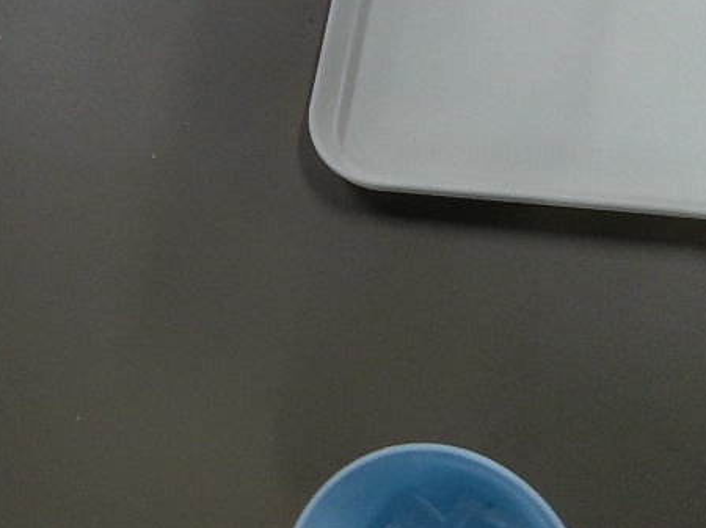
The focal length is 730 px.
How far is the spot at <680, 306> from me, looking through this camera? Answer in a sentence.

Looking through the camera, the spot at <680, 306> is about 26.7 cm away.

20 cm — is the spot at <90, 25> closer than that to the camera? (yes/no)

no

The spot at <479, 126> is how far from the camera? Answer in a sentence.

From the viewpoint of this photo, the spot at <479, 126> is 29.9 cm away.

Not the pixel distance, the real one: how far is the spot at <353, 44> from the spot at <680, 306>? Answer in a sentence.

Measured in 3D, the distance from the spot at <353, 44> to the spot at <680, 306> is 17.3 cm.

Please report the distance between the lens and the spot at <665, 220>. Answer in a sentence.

In camera coordinates, the spot at <665, 220> has a depth of 27.6 cm.

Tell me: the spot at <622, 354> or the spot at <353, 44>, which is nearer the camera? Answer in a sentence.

Measured from the camera, the closer of the spot at <622, 354> and the spot at <353, 44> is the spot at <622, 354>.

